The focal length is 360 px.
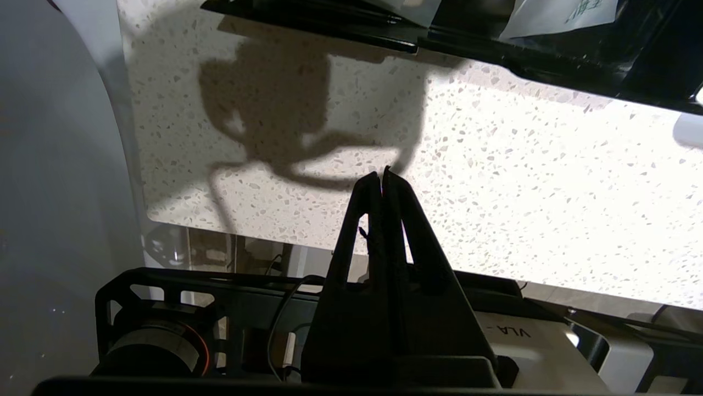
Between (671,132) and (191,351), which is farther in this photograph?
(191,351)

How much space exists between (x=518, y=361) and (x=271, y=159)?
316mm

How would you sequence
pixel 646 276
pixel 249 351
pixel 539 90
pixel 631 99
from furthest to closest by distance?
pixel 249 351
pixel 646 276
pixel 539 90
pixel 631 99

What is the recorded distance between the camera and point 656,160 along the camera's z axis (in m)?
0.225

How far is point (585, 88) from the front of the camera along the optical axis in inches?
5.89

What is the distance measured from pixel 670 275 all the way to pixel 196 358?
420 millimetres

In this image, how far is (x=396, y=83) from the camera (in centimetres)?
20.4

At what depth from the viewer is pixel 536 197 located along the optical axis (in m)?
0.241

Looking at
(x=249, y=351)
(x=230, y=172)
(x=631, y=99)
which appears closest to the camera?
(x=631, y=99)

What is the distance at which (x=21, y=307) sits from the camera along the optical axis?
111.4cm

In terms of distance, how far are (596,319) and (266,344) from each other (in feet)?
1.272

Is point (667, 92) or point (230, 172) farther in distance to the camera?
point (230, 172)

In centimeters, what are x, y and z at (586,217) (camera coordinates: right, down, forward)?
(16.6, 1.4, 24.9)

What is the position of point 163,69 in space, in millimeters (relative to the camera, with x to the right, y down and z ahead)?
(-106, -73, 202)

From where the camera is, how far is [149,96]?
211mm

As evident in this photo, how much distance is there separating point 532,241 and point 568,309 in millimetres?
226

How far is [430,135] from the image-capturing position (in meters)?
0.220

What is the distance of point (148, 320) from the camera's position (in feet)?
1.132

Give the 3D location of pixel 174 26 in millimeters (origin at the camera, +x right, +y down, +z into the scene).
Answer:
(-94, -91, 190)

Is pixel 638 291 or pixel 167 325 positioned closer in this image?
pixel 638 291

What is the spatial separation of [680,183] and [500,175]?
0.120 meters

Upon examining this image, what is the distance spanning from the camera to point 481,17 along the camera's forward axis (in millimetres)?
176
